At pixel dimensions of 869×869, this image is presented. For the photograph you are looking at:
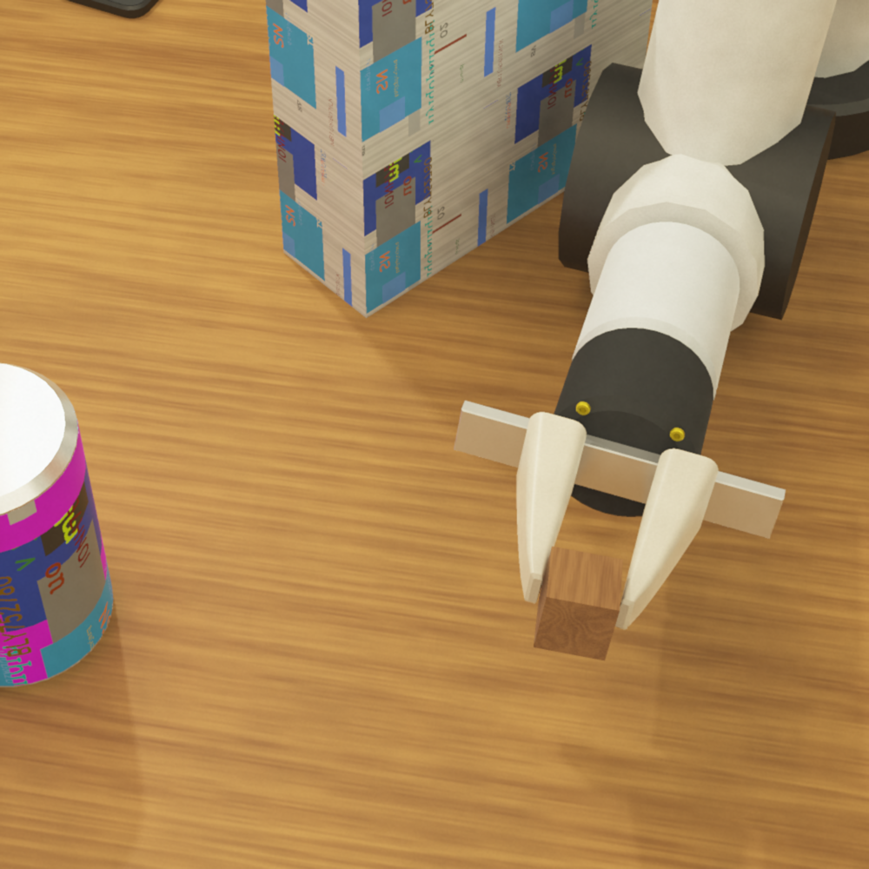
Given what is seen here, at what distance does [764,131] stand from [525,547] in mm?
238

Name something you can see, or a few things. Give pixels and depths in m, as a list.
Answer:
- cube [579, 603]: 0.581 m

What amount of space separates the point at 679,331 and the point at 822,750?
0.545 ft

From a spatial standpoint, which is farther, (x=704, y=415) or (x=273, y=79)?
(x=273, y=79)

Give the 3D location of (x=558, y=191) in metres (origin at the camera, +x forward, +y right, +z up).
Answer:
(0.886, 0.060, 0.118)

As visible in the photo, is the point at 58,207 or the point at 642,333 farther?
the point at 58,207

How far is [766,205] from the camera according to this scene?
750 millimetres

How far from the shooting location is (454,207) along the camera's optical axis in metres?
0.83

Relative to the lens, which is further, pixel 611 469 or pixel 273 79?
pixel 273 79

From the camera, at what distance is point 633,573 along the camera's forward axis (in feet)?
1.97

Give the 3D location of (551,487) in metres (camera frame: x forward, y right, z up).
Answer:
(0.620, 0.040, -0.018)

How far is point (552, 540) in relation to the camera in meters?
0.61

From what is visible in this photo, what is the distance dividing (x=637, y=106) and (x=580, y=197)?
0.04 m

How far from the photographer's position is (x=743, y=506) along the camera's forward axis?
643mm

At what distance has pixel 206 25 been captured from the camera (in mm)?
974

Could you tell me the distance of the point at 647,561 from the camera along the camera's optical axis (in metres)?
0.60

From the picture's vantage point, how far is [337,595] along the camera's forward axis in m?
0.73

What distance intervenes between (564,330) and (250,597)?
20.0cm
